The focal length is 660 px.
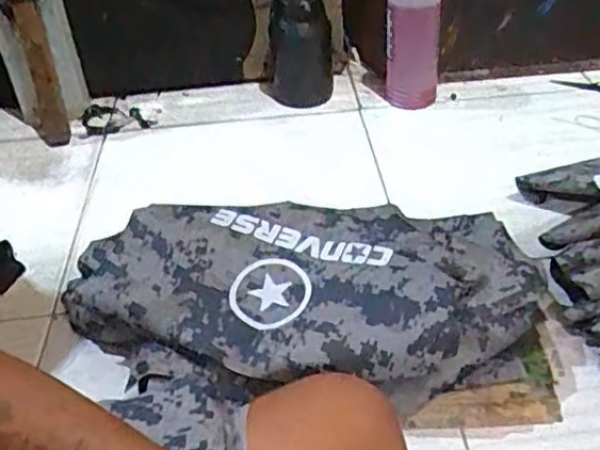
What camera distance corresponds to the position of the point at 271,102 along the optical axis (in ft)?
3.776

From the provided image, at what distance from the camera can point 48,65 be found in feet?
3.477

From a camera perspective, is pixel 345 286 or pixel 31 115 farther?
pixel 31 115

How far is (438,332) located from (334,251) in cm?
14.1

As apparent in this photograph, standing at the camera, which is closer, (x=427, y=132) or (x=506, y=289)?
(x=506, y=289)

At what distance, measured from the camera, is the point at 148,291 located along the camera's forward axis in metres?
0.643

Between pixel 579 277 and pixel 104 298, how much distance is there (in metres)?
0.467

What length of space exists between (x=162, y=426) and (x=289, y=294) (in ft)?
0.734

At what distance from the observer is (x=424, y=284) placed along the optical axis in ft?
1.939

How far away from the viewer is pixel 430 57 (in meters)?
1.047

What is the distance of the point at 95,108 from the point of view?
3.736 ft

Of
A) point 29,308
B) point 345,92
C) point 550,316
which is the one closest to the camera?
point 550,316

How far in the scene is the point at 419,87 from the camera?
105.4 centimetres

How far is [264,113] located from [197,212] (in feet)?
1.475

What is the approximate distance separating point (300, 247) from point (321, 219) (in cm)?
4.5

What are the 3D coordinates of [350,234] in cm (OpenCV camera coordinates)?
(5.1, 0.9, 66.8)

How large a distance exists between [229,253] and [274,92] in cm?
57.4

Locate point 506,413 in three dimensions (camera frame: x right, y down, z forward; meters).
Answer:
(0.190, 0.173, 0.592)

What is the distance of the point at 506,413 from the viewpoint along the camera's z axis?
23.32 inches

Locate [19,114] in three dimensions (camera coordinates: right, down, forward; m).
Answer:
(-0.454, -0.179, 1.128)

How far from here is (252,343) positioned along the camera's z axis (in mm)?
600

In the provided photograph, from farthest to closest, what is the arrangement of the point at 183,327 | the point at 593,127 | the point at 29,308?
the point at 593,127, the point at 29,308, the point at 183,327

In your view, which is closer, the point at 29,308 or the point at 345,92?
the point at 29,308
